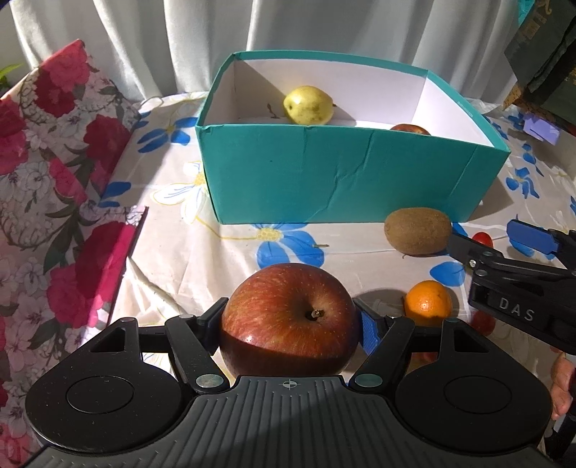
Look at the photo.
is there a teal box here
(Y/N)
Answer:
Y.
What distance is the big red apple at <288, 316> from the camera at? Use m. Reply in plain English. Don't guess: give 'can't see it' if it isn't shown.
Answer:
Somewhere near 0.101 metres.
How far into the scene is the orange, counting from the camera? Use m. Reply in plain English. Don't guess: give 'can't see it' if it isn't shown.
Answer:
It's 0.179 metres away.
